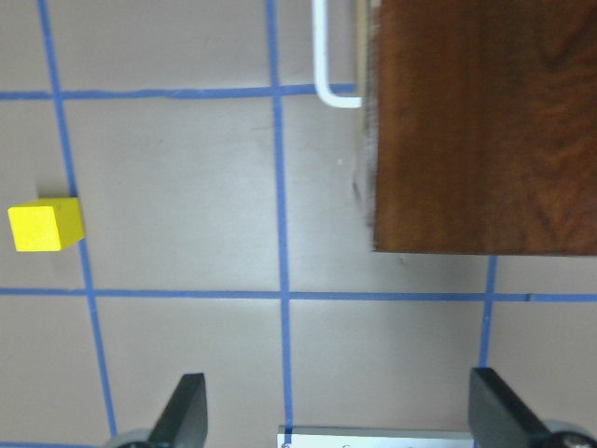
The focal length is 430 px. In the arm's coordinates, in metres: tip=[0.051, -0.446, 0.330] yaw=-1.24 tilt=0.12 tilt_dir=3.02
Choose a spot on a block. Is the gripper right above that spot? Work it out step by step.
Block: at (44, 224)
Spot straight below the gripper: (329, 210)
Offset right in the image ≈ -0.304 m
Offset up in the image ≈ -0.002 m
Image right, in the arm's axes = (cos(yaw), sin(yaw)) = (cos(-1.24), sin(-1.24)) = (0.325, -0.946)
Image up, in the arm's axes = (-sin(yaw), cos(yaw)) = (0.946, 0.325)
Move = offset right × image right + offset up × image up = -0.304 × (0.325, -0.946) + (-0.002) × (0.946, 0.325) = (-0.101, 0.287) m
New position = tip + move = (0.051, -0.446) + (-0.101, 0.287) = (-0.050, -0.159) m
Length of the move = √((-0.101)² + 0.287²) = 0.304 m
Lined up (within 0.02 m)? 0.304 ≥ 0.02, so no
